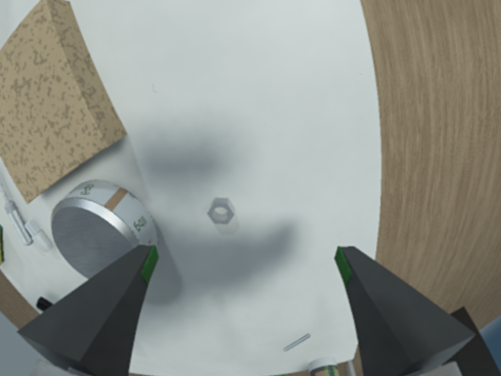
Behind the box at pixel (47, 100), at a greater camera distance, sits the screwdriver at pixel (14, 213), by 5.7 centimeters.
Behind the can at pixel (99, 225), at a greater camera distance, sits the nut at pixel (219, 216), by 3.4 centimeters.
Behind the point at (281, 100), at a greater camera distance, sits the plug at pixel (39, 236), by 3.6 centimeters.
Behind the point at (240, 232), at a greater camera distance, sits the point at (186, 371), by 14.8 centimeters.
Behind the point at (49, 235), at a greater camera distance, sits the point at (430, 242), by 98.7 centimeters.
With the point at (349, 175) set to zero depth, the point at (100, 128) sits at -4.3 centimeters.
